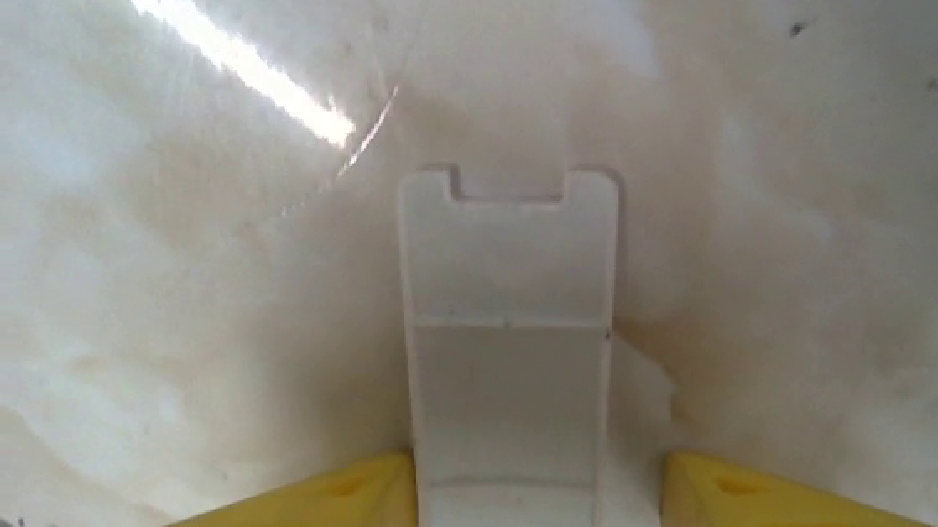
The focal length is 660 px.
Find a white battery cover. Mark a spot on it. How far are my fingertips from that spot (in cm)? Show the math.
Where the fingertips would meet: pixel (541, 483), depth ~ 9.3 cm
White battery cover: pixel (509, 358), depth ~ 8.5 cm
Ahead = object depth - fingertip depth = 8.5 - 9.3 = -0.8 cm
Right of the fingertips ~ -0.4 cm
Down from the fingertips ~ -1.9 cm
Total distance = sqrt(ahead**2 + right**2 + down**2) = sqrt((-0.8)**2 + (-0.4)**2 + (-1.9)**2) = 2.1 cm
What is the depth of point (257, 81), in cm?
7.1
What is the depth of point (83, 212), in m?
0.077
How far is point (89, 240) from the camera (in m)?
0.079
